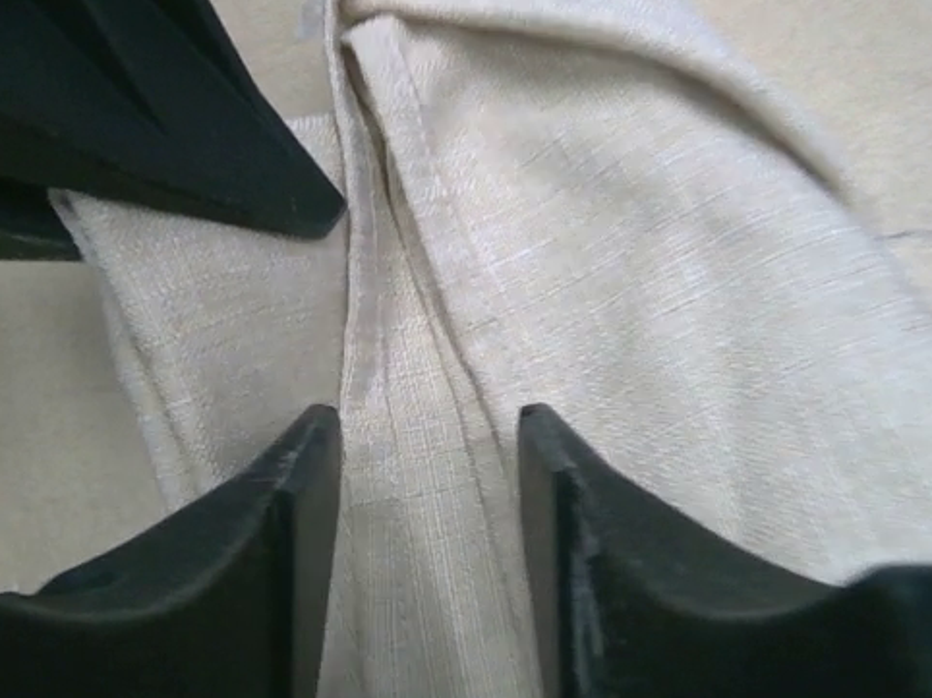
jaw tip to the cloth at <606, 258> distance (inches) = 2
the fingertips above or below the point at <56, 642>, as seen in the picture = above
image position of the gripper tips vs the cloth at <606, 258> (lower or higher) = lower
